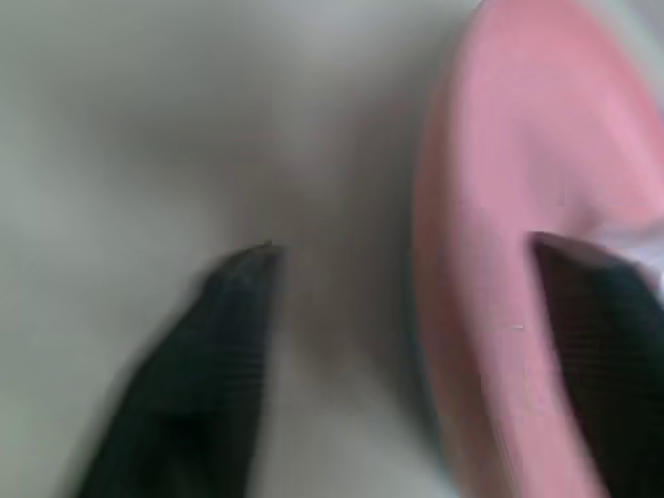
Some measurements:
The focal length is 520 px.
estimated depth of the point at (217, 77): 14 cm
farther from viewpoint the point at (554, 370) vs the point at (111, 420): The point at (554, 370)
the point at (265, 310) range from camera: 9 cm
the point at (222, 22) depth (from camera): 15 cm
